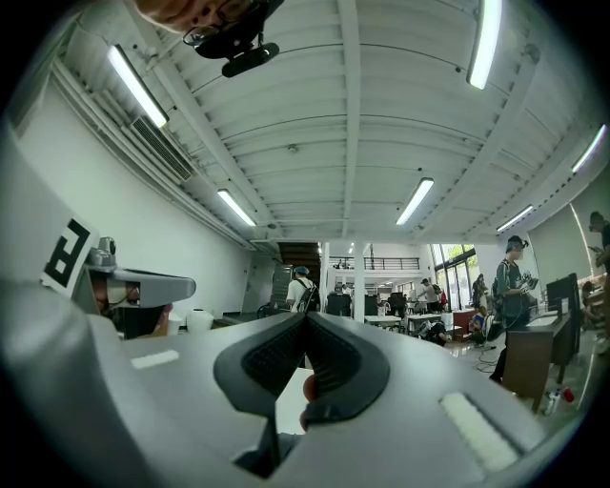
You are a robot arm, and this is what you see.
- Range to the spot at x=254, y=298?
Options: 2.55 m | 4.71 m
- 4.71 m
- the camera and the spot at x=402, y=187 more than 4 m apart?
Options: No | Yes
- No
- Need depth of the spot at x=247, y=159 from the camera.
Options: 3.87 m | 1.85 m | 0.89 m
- 1.85 m
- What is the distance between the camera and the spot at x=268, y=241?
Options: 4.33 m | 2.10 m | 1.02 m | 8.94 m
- 4.33 m
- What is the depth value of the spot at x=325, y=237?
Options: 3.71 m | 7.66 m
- 3.71 m
